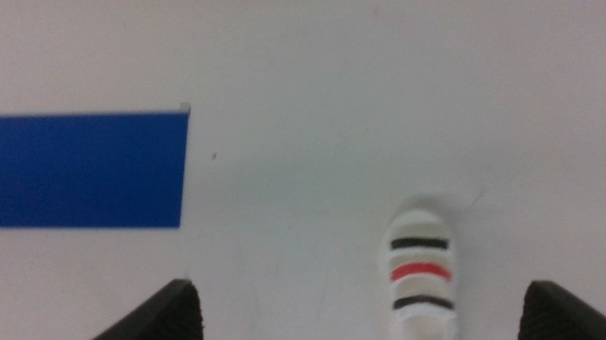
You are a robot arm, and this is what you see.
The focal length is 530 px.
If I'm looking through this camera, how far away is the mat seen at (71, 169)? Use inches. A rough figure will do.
19 in
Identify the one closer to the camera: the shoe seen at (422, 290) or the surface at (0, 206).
The shoe seen at (422, 290)
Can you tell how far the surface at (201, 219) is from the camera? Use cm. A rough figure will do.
44 cm
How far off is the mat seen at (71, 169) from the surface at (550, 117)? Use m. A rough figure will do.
0.41 m
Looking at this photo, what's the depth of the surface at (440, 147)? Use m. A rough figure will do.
0.42 m
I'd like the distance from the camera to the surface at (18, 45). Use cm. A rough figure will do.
53 cm
